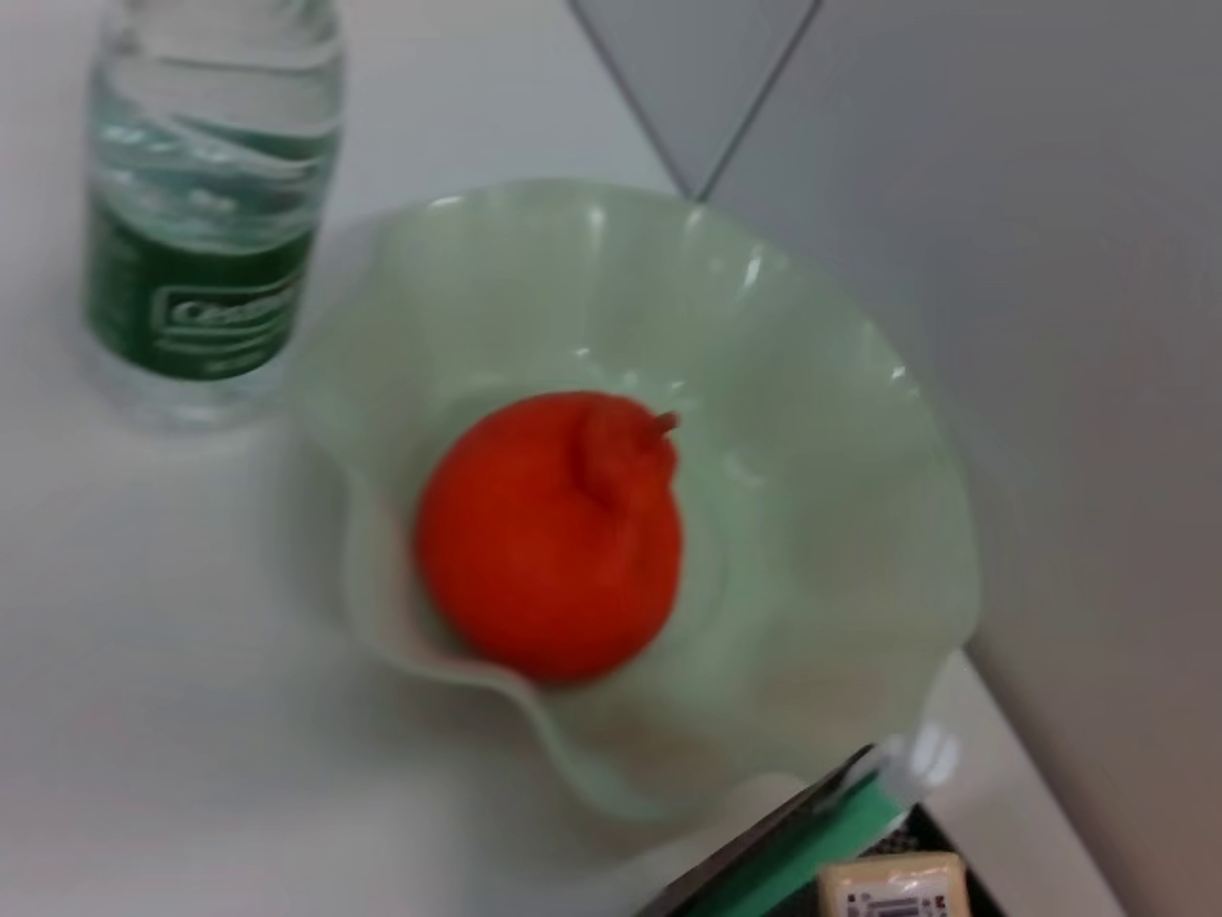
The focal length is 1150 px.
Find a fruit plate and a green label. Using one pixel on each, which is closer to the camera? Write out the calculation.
Fruit plate: pixel (829, 591), depth: about 38.1 cm
Green label: pixel (184, 314), depth: about 30.5 cm
Compare the depths: 30.5 < 38.1
Closer: green label
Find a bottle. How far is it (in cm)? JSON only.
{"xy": [214, 94], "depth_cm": 26.1}
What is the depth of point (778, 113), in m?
0.449
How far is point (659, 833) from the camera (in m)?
0.336
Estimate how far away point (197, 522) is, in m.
0.336
